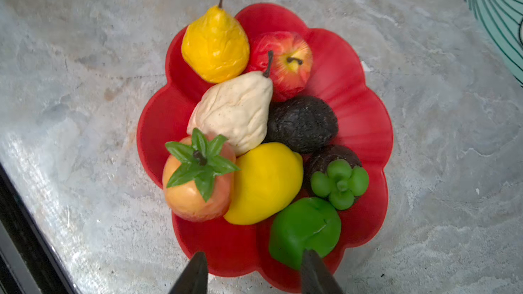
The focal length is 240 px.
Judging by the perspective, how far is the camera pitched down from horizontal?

69 deg

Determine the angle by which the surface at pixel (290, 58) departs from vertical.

81 deg

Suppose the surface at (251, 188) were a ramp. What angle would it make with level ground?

15 deg

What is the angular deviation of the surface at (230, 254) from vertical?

45 deg

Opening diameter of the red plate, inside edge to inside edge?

23.5 cm

